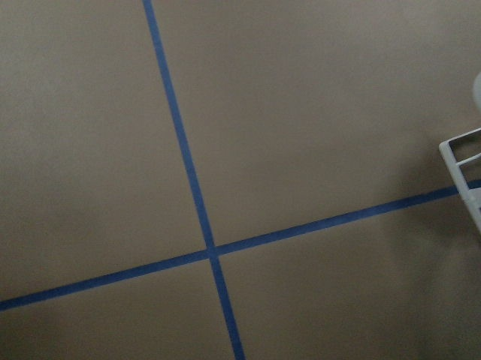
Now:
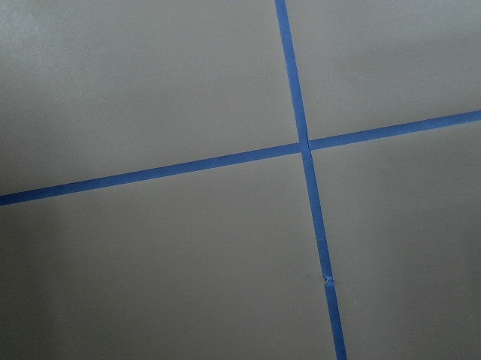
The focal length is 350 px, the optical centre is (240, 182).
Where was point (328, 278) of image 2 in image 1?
out of view
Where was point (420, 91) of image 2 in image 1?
[311, 193]
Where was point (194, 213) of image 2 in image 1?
[112, 327]
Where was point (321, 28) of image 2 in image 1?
[217, 146]
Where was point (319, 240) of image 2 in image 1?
[234, 343]
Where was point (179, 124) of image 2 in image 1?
[96, 243]
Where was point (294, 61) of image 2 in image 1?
[196, 176]
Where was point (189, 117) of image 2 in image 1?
[104, 236]
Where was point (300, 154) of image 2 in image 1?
[208, 259]
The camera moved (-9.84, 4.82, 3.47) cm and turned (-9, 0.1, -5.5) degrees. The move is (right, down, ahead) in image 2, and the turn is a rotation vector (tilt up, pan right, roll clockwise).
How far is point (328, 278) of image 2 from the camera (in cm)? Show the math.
Same point in image 1: out of view, so can't triangulate
Depth by eye ~ 34.7 cm
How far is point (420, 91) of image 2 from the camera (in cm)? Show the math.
Same point in image 1: (311, 193)
Lens distortion: small
Corrected for the turn = (311, 193) rotated by (9, -0.1, 5.5) degrees = (312, 145)
Parallax in x = 312 - 420 = -108 px
Pixels from centre = 312 - 240 = 72 px
Depth = (focal length * move right - pixels from centre * move ahead) / parallax = (350 * (-9.84) - 72 * 3.47) / (-108) = (-3444 - 249.84) / (-108) = -3693.84 / (-108) = 34.2 cm
